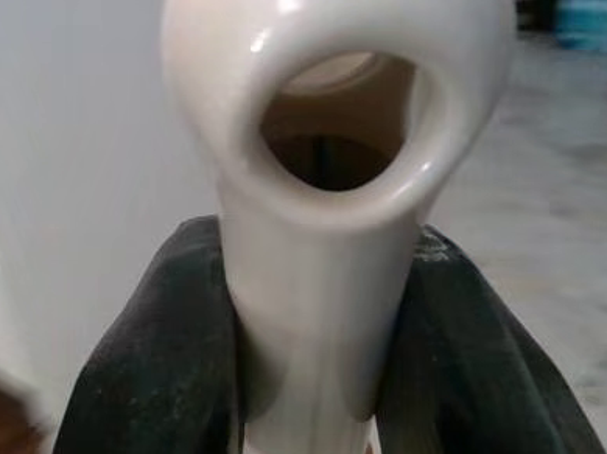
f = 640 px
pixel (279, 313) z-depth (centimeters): 6.8
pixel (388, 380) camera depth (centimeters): 7.8
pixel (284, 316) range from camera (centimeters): 6.9
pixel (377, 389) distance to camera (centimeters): 8.1
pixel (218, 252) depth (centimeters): 7.3
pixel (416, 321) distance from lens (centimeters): 7.2
